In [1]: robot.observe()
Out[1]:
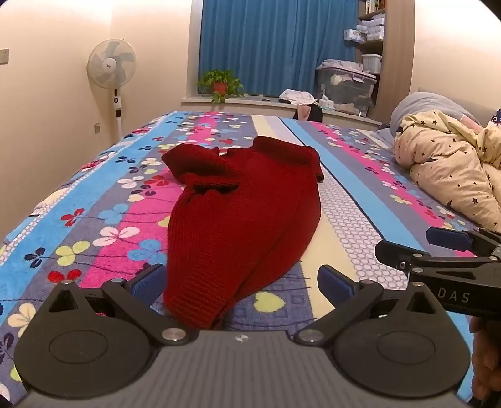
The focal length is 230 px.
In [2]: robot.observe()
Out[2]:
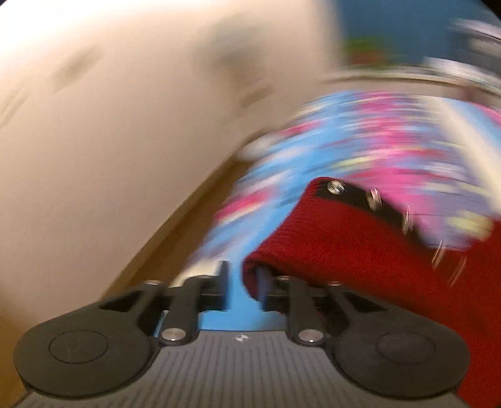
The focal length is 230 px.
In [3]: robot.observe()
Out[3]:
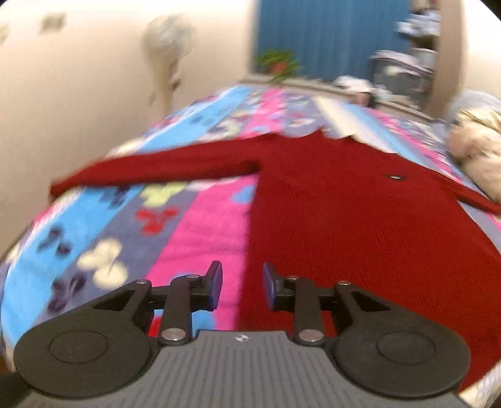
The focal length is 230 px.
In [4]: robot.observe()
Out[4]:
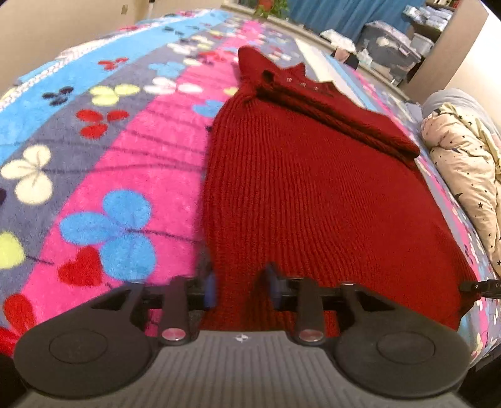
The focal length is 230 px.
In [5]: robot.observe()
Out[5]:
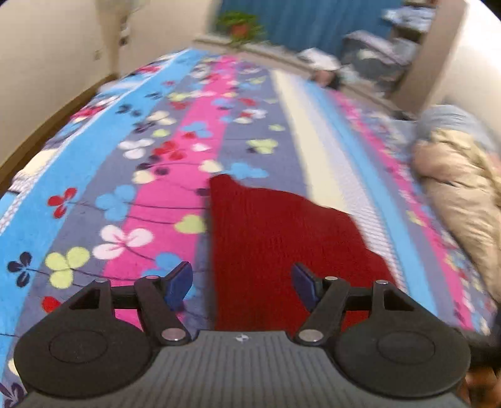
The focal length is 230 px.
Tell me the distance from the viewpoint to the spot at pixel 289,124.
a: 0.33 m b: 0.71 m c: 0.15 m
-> b
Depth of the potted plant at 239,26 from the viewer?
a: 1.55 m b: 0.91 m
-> a
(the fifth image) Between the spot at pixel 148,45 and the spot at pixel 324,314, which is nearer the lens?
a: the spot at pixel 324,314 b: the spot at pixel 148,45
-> a
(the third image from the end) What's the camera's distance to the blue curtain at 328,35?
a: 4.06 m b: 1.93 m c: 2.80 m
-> b
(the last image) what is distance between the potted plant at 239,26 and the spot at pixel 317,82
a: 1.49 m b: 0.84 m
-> b
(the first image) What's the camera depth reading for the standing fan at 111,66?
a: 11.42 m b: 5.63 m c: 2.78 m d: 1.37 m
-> d
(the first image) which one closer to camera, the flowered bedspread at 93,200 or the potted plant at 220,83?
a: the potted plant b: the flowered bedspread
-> b
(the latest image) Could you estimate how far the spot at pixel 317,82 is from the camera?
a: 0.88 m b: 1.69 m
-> b
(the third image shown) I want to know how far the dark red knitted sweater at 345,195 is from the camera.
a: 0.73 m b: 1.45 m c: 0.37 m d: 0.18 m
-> c
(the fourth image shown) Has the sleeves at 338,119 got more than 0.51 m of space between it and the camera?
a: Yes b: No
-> b
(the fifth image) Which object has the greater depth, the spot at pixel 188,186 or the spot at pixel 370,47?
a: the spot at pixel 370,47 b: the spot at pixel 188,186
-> a
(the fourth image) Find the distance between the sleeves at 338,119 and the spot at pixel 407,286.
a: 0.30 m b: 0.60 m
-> a
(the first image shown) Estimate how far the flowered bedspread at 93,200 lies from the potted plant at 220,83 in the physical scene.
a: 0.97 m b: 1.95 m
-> b
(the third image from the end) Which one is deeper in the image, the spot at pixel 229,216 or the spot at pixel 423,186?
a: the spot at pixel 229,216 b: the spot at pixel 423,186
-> b
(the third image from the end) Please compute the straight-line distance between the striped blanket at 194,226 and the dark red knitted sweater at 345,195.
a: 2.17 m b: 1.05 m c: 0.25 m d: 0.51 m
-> c
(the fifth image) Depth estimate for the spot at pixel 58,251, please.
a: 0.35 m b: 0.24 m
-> b
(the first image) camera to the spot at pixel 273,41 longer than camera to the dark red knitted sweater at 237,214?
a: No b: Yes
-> b
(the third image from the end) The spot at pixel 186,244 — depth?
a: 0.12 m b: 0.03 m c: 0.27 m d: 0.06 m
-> c
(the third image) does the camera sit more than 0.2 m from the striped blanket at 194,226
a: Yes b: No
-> a
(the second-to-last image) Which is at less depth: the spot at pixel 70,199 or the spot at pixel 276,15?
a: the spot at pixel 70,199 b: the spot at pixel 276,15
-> a
